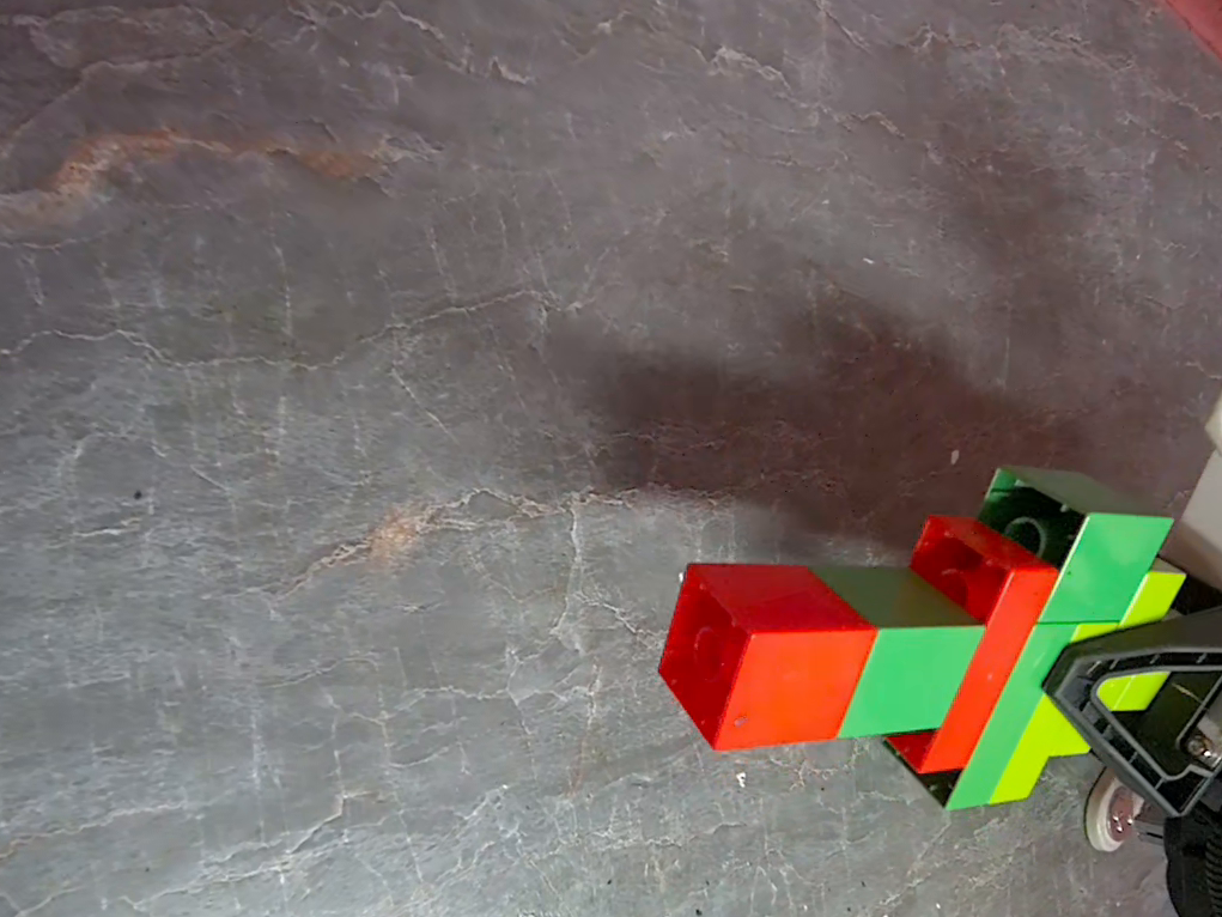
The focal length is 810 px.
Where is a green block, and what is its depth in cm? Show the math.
Position in the image: (1083, 524)
Opposite edges: (980, 511), (1140, 584)
Span in pixels = √((1140 - 980)² + (584 - 511)²) = 176 px
Actual span ≈ 4.9 cm
Depth = focal length × actual span / span in pixels = 810 × 4.9 / 176 = 22.6 cm
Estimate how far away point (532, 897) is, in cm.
26.6
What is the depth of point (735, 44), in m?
0.31
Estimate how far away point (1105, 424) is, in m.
0.46
